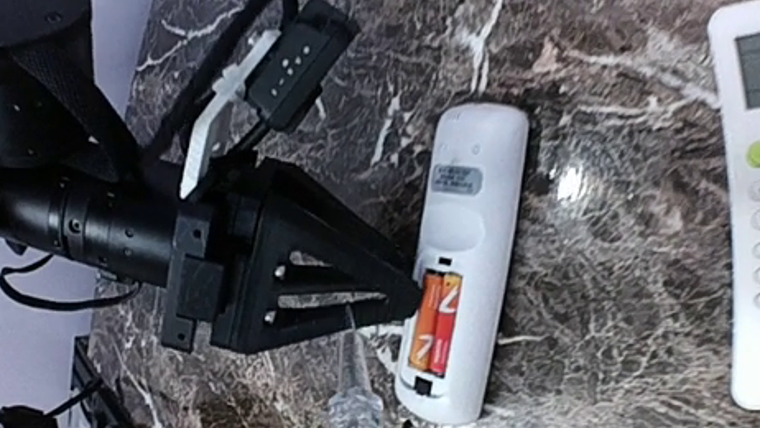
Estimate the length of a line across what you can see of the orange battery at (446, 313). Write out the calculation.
Real span ≈ 4.5 cm
Edge pixels: (434, 375), (454, 273)
Apparent span = sqrt((454 - 434)^2 + (375 - 273)^2) = 104 px
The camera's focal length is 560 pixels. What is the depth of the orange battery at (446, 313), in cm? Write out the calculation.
Depth = focal length * real span / apparent span = 560 * 4.5 / 104 = 24.2 cm
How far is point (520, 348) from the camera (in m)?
0.225
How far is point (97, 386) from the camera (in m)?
0.537
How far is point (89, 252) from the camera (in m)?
0.224
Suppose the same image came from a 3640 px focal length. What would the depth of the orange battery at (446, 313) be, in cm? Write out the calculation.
Depth = focal length * real span / apparent span = 3640 * 4.5 / 104 = 157.5 cm
